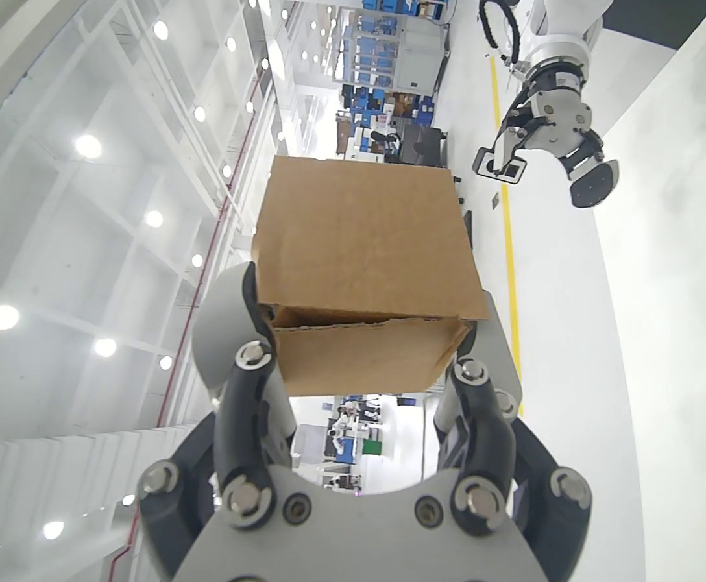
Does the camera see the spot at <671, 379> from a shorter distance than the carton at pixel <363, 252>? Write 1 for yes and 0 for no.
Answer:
0
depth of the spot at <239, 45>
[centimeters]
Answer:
750.8
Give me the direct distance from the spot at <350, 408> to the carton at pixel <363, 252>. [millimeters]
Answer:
8549
